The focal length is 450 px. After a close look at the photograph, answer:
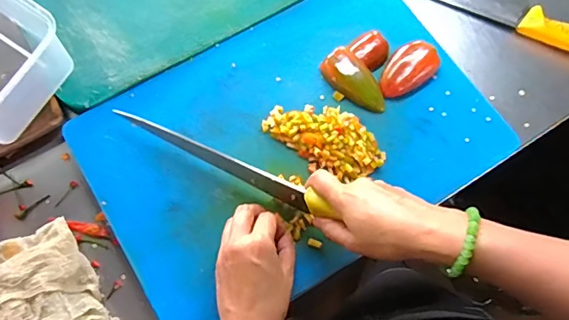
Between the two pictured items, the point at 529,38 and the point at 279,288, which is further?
the point at 529,38

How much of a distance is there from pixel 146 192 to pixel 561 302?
393 millimetres

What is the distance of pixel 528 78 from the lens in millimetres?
580

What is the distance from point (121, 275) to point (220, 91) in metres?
0.235

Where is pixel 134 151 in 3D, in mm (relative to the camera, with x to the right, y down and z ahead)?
(-169, -9, 504)

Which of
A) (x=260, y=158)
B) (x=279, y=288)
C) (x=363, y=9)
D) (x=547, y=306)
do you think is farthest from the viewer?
(x=363, y=9)

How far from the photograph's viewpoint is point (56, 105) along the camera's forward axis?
1.703 feet

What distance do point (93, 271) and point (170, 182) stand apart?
0.124m

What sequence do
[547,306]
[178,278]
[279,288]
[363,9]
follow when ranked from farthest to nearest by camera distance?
[363,9]
[178,278]
[279,288]
[547,306]

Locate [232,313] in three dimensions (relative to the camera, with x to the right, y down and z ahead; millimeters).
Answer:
(-46, 134, 392)

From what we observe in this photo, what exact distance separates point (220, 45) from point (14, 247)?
0.321 metres

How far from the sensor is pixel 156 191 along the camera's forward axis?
19.51 inches

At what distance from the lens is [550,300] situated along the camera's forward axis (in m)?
0.330

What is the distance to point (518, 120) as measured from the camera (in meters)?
0.563

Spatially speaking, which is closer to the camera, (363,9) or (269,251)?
(269,251)

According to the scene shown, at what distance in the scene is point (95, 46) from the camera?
539 millimetres

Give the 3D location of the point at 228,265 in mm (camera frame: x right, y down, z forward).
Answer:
(-51, 94, 403)

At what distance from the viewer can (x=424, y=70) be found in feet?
1.763

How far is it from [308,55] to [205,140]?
16.5cm

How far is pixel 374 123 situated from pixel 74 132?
1.131 ft

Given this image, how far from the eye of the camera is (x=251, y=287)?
0.391m

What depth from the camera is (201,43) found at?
553mm

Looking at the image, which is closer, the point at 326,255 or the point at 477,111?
the point at 326,255
